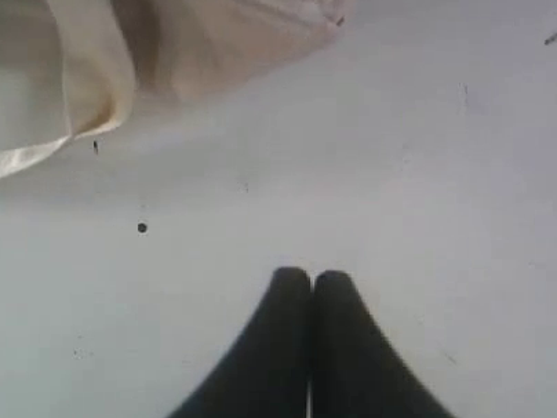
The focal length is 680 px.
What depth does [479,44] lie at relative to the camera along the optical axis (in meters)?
0.28

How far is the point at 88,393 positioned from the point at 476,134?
20.8cm

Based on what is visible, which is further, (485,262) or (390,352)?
(485,262)

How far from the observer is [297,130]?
294mm

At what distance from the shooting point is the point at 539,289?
0.941 feet

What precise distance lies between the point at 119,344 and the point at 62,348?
1.05 inches

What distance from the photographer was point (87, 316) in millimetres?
321

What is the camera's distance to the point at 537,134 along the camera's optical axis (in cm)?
27.8

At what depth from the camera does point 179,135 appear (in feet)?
0.99

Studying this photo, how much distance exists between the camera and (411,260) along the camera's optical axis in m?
0.29

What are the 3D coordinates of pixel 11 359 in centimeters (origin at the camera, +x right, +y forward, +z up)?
(-12.2, 32.9, -6.8)

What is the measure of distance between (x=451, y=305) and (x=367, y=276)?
0.123ft

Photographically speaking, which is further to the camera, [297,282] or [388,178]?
[388,178]

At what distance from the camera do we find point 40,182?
316 millimetres

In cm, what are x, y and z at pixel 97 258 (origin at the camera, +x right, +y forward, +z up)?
(-8.2, 31.6, -2.2)

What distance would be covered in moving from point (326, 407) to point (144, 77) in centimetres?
23.4

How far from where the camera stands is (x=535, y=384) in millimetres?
292

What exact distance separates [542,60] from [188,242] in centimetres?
17.1

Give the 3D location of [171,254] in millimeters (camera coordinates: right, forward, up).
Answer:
(-48, 310, -20)

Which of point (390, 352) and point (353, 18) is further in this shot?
point (353, 18)

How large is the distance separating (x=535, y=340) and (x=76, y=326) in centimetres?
20.2
